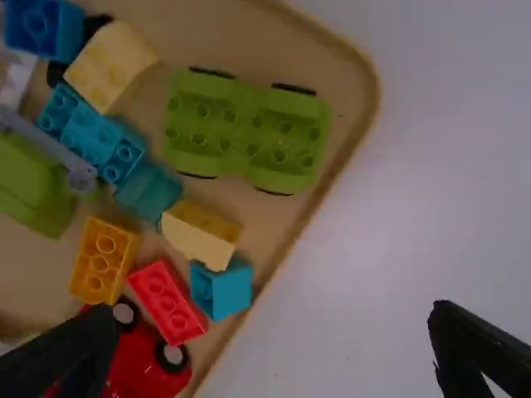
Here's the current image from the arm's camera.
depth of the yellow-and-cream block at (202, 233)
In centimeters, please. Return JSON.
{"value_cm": 19.3}
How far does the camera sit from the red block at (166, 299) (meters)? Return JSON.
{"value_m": 0.231}
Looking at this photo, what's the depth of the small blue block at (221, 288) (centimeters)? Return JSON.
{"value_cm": 20.7}
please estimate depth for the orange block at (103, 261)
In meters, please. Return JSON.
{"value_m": 0.217}
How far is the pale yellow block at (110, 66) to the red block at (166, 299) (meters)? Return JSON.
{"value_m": 0.156}
